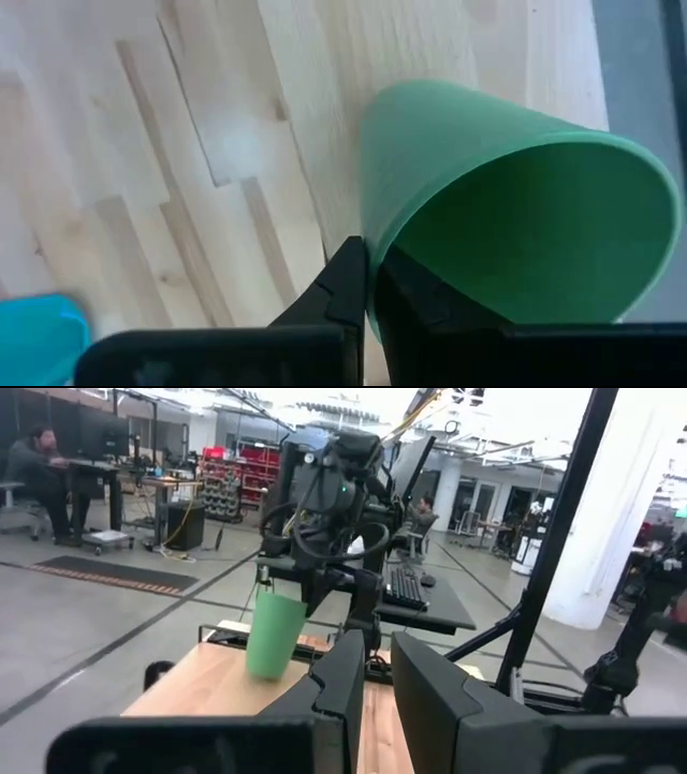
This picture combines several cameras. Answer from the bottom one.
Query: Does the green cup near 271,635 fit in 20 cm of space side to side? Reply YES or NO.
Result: YES
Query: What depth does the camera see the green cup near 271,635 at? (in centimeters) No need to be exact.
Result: 52
